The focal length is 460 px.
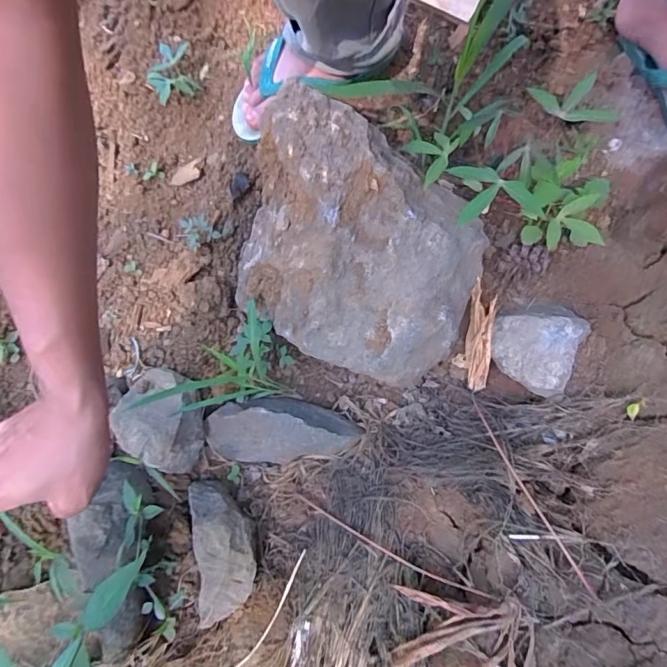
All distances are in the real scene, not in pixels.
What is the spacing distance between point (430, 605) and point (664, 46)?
0.66 m

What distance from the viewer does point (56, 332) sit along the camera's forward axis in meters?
0.30

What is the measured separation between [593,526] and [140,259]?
59.8 cm

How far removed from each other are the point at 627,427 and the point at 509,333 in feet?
0.48

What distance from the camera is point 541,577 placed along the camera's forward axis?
40.4 centimetres

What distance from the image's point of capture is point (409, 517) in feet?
1.68

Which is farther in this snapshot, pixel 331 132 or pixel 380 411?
pixel 380 411

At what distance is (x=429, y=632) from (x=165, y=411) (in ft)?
1.17

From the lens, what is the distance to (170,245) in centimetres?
61.2

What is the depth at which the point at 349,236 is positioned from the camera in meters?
0.43

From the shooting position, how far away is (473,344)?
20.81 inches

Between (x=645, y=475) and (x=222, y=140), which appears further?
(x=222, y=140)

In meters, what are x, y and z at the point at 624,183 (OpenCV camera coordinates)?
(0.364, -0.187, 0.571)

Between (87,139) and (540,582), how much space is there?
496 millimetres

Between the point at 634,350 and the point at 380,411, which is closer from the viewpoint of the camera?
the point at 634,350

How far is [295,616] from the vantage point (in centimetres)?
49.1

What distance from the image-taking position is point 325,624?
1.575 ft

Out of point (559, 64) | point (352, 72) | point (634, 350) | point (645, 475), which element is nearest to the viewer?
point (645, 475)

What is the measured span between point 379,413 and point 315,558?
0.591ft

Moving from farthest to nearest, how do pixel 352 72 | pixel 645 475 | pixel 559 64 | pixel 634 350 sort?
1. pixel 559 64
2. pixel 352 72
3. pixel 634 350
4. pixel 645 475

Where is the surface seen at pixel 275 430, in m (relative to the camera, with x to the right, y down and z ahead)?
(-0.064, 0.105, 0.497)

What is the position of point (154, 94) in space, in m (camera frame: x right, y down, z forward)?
(-0.240, -0.321, 0.615)

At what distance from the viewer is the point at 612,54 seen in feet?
2.04
